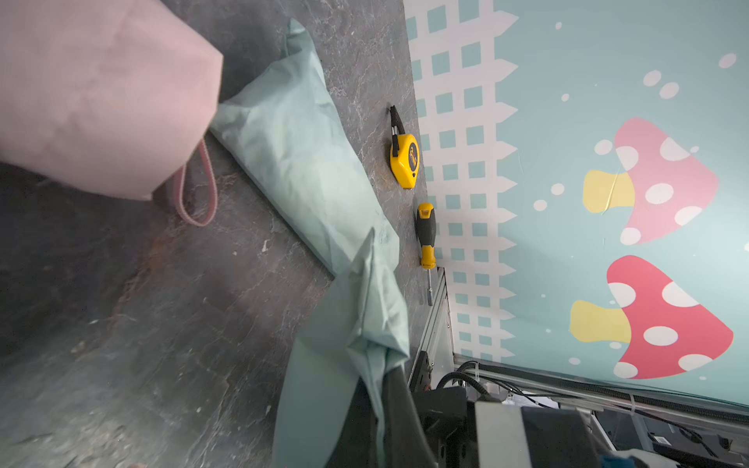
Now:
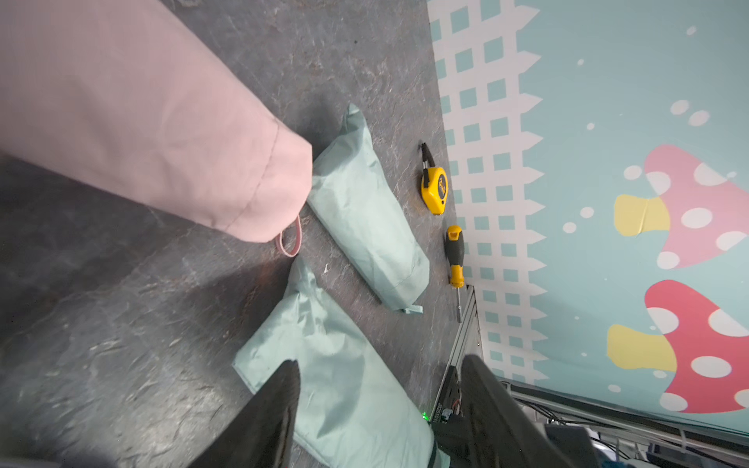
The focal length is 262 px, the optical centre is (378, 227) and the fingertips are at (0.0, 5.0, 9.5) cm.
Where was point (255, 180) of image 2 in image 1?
[82, 72]
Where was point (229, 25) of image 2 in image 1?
out of view
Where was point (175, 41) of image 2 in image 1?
out of view
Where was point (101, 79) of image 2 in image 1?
out of view
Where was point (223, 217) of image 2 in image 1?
[18, 139]
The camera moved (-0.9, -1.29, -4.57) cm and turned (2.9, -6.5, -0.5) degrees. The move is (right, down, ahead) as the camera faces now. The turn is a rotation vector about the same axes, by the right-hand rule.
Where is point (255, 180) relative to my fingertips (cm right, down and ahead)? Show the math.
Match in image 1: (82, 72)
Lens distortion: small
Without the rotation = (82, 72) rotated by (-2.9, 6.5, 0.5) degrees = (150, 103)
Disparity in x = 150 - 255 = -105 px
Pixels from centre = 150 - 378 = -228 px
Depth = (focal length × move right - pixels from centre × move ahead) / disparity = (262 × (-0.9) - (-228) × (-4.57)) / (-105) = (-235.8 - 1041.96) / (-105) = -1277.76 / (-105) = 12.2 cm
Right of the camera = (x - centre x) × depth / focal length = (255 - 378) × 12.2 / 262 = -5.7 cm
Down from the camera = (y - centre y) × depth / focal length = (180 - 227) × 12.2 / 262 = -2.2 cm
Offset = (right, down, depth) - fingertips = (-5.7, -2.2, 12.2) - (0.0, 5.0, 9.5) = (-5.7, -7.2, 2.7) cm
Is that point where the fingertips would close? no
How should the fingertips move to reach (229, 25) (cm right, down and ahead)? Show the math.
Match in image 1: out of view, so can't triangulate
Estimated depth ≈ 15.2 cm
Right of the camera ≈ -8.7 cm
Down from the camera ≈ -11.0 cm
Offset = (right, down, depth) - fingertips = (-8.7, -11.0, 15.2) - (0.0, 5.0, 9.5) = (-8.7, -16.0, 5.7) cm
Is that point where the fingertips would close? no
